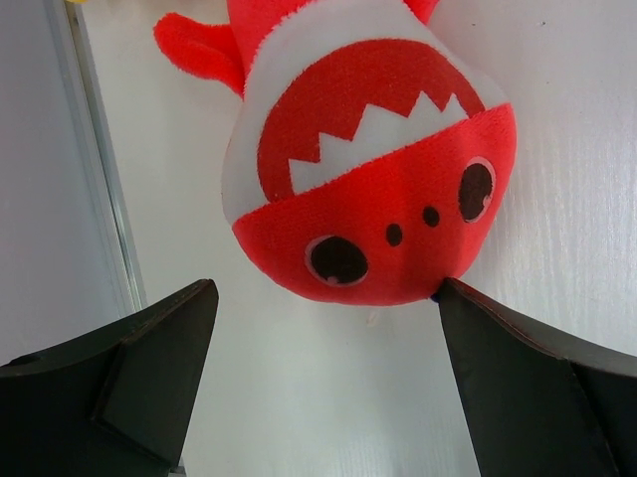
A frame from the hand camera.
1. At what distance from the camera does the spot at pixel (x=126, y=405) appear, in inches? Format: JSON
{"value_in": 3.3}
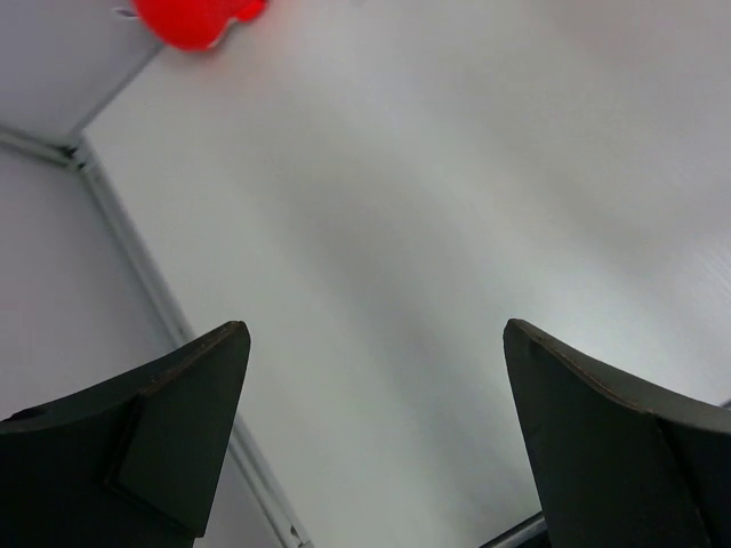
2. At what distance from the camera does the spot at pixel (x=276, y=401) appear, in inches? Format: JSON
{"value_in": 19.8}
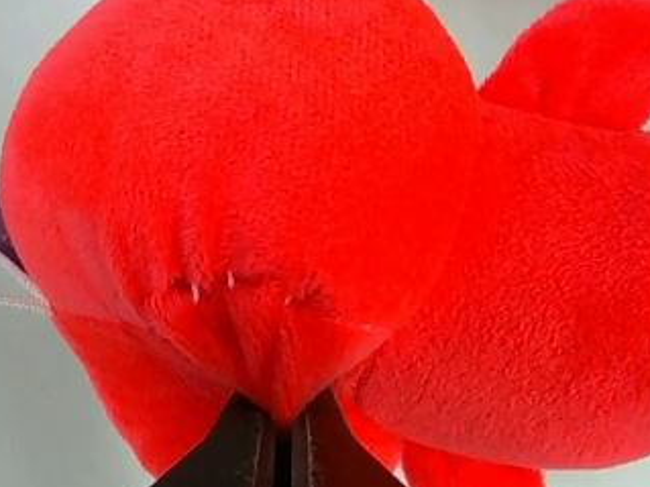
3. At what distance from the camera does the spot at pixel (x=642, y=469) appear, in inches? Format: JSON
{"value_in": 18.3}
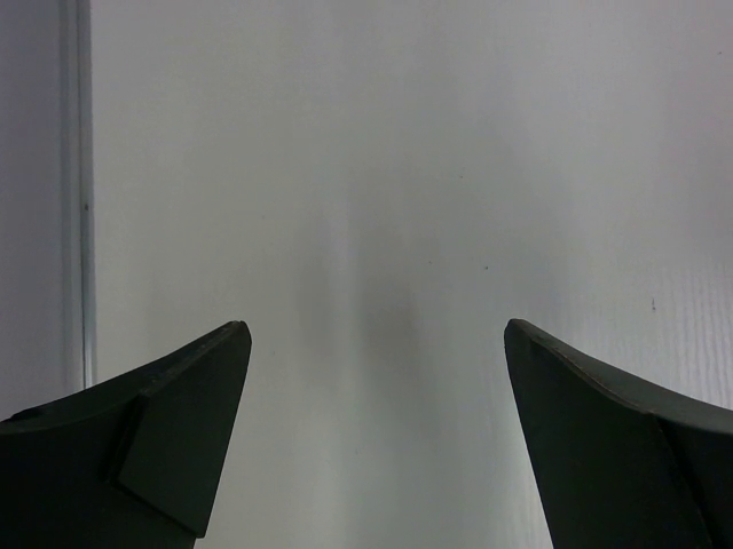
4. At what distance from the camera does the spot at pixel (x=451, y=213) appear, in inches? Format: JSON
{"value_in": 10.1}
